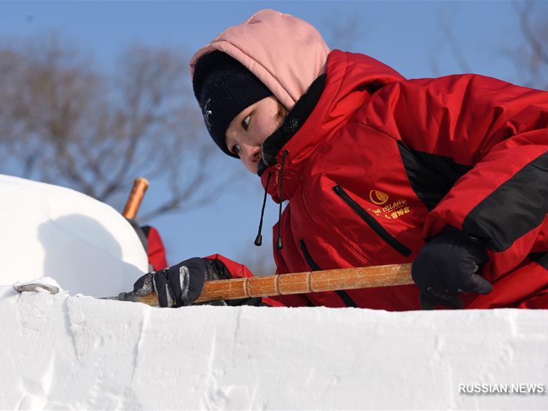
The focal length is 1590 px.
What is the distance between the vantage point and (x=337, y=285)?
4.45m

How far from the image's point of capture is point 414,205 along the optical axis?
5.12 meters

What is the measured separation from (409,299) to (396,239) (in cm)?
24

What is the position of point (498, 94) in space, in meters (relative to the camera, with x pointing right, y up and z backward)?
(0.68, 0.33, -4.80)

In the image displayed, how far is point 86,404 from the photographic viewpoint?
4036 mm

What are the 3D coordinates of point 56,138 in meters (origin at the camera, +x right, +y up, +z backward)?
(-3.92, 1.20, -28.68)

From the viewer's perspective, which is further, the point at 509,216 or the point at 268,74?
the point at 268,74

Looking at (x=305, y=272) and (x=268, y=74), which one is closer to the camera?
(x=305, y=272)

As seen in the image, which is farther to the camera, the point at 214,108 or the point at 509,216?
the point at 214,108

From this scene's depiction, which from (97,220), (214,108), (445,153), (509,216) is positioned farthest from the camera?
(97,220)

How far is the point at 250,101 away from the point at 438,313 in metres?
2.20

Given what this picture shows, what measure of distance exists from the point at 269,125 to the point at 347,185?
546 mm

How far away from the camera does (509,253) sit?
413 centimetres

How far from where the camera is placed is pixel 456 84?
505 cm

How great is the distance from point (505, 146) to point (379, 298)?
1.07m

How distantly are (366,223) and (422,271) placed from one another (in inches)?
39.2

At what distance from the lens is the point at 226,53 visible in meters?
5.89

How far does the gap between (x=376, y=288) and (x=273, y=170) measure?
65 centimetres

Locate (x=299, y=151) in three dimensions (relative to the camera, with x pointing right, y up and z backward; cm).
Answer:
(9, 19, -551)

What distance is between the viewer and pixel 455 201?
4.12 metres

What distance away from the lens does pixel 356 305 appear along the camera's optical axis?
5.55 metres

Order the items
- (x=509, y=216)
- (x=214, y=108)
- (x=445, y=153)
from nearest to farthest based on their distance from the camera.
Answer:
(x=509, y=216)
(x=445, y=153)
(x=214, y=108)

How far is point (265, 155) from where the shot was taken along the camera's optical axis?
5.64m
